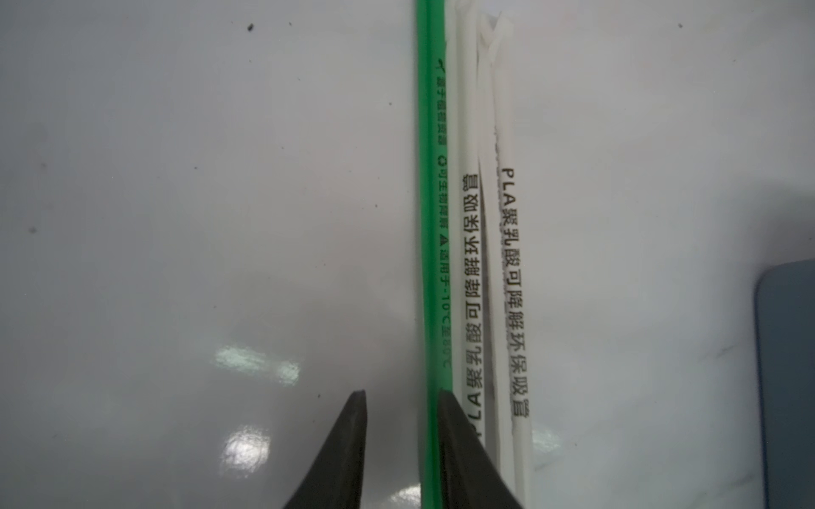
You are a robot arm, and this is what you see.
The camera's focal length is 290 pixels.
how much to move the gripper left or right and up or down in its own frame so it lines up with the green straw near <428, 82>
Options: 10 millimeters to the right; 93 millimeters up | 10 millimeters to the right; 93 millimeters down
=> 10 millimeters to the right; 93 millimeters up
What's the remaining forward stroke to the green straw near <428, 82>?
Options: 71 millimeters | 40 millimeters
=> 71 millimeters
